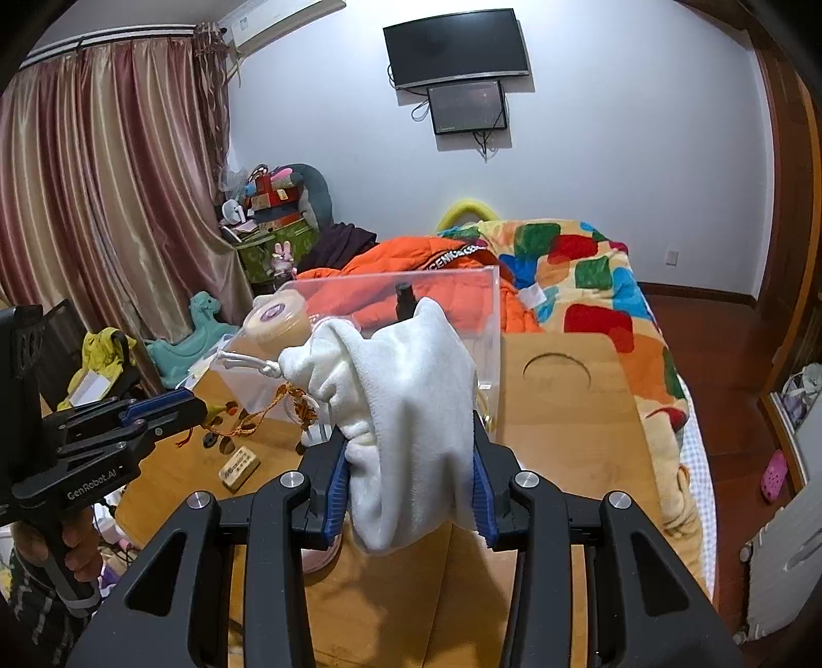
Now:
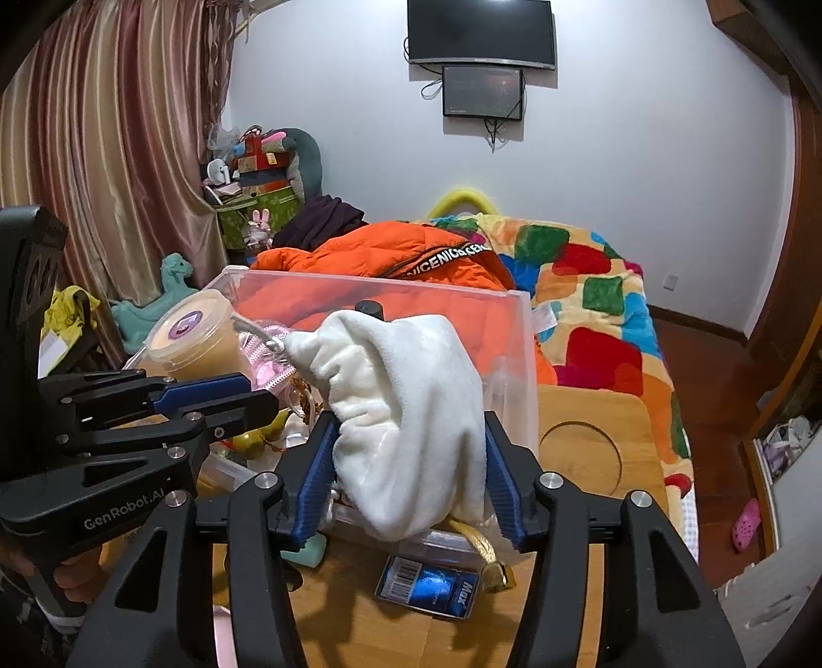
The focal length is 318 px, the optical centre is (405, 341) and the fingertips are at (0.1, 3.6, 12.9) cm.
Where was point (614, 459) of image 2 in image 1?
[585, 377]
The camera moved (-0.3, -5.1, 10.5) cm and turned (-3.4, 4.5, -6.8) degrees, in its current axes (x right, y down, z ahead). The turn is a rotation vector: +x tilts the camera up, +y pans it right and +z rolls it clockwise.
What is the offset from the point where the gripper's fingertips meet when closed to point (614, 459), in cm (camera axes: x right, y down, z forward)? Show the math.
Same point in image 1: (585, 377)
Lens distortion: too large to triangulate
Depth ~ 18.3 cm
Right of the camera ~ 15.3 cm
Down from the camera ~ 8.6 cm
From the fingertips = (right, down, depth) - fingertips = (15.3, 8.6, 18.3) - (0.1, 3.6, 12.9) = (15.2, 5.0, 5.4) cm
Between the fingers? no
